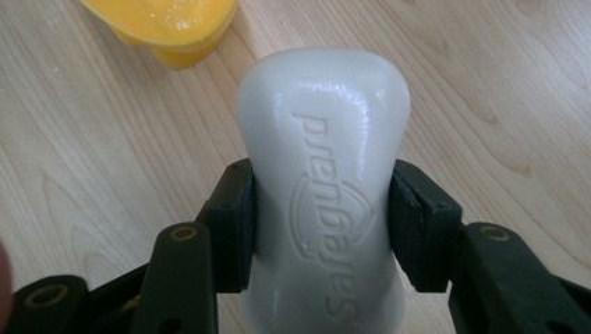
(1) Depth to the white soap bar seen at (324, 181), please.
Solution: 80 mm.
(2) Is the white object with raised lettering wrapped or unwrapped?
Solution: The white object is unwrapped.
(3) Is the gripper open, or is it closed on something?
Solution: The gripper is closed on an object.
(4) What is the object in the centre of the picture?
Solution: It is a white bar of soap.
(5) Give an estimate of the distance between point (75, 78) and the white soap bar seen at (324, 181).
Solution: 160 mm.
